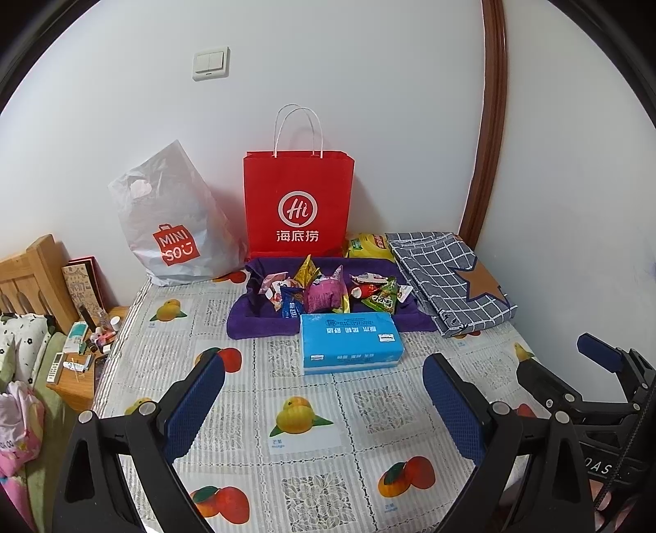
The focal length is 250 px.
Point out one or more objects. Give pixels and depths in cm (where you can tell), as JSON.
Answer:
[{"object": "purple cloth", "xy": [254, 323], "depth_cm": 41.8}, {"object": "blue tissue pack", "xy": [351, 342], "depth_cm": 36.7}, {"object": "grey Miniso bag", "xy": [172, 229], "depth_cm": 44.2}, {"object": "red paper bag", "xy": [299, 204], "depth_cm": 52.2}, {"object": "cluttered nightstand", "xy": [85, 352]}, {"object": "yellow packet", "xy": [366, 245], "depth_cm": 64.5}]

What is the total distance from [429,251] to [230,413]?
2.019 ft

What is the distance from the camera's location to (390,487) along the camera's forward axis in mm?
236

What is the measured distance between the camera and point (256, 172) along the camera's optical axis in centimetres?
46.2

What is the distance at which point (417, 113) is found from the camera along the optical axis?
537 mm

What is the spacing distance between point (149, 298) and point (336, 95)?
25.79 inches

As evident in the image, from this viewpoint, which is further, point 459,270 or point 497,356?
point 459,270

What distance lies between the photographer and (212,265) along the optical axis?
1.735 ft

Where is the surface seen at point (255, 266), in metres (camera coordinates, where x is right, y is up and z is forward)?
(-0.153, 0.042, 0.554)

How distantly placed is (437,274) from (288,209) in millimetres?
397

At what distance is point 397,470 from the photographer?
0.837 feet

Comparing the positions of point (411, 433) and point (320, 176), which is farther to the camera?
point (320, 176)

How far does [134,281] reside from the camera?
0.66 meters

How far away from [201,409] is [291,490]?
0.25 meters

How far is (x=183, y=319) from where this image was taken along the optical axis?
446 millimetres

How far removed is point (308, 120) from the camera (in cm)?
51.7

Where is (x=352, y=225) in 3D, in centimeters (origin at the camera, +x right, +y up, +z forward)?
(8.4, 17.1, 70.9)

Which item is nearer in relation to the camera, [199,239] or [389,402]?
[389,402]
